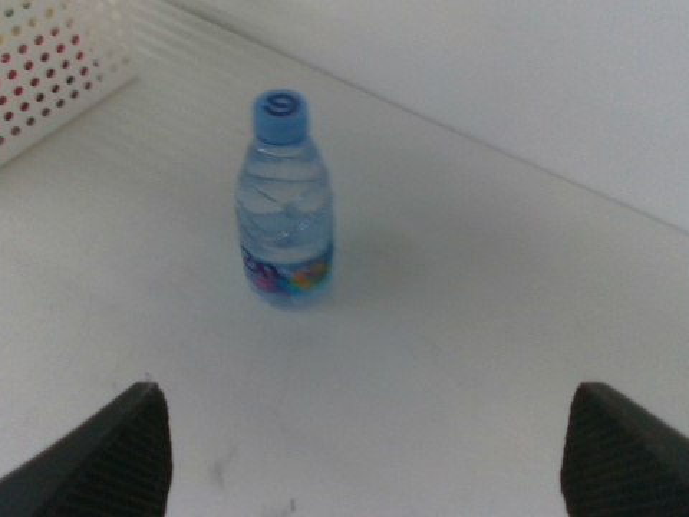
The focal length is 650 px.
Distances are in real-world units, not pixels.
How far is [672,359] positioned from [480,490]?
0.580 feet

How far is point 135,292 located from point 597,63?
38.0cm

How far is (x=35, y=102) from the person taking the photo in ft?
1.739

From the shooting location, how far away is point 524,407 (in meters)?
0.435

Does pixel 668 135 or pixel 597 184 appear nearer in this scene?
pixel 668 135

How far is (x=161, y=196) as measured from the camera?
537 mm

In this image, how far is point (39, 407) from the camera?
0.412 meters

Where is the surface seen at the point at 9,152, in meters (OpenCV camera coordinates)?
(-0.279, -0.088, 0.535)

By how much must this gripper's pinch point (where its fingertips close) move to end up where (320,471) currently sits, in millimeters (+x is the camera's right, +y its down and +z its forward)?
(-18, 98, 279)

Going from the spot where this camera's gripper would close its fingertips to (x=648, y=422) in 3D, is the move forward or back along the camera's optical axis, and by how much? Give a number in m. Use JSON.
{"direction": "back", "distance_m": 0.019}

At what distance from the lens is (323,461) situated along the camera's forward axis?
40.2 centimetres

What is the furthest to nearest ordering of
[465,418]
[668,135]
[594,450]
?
[668,135]
[465,418]
[594,450]

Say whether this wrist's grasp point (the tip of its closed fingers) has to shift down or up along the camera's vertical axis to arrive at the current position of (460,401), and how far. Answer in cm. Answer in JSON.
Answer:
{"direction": "down", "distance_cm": 6.2}

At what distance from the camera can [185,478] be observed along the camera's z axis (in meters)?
0.390

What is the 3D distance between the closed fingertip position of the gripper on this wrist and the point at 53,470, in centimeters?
5.5

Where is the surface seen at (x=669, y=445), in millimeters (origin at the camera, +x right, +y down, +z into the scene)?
(45, 26, 93)

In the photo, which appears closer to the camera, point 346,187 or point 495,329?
point 495,329

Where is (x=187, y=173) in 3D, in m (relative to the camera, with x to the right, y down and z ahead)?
(-0.136, -0.074, 0.556)

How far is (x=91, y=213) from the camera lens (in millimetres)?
520

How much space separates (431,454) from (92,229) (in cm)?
30.9

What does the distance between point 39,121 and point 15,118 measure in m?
0.026

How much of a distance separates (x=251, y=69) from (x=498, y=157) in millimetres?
261

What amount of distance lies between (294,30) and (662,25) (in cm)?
33.6

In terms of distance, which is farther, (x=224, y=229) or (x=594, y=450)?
(x=224, y=229)

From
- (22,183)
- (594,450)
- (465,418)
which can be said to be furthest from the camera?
(22,183)

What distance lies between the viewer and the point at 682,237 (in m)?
0.541

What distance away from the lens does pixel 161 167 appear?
55.8cm
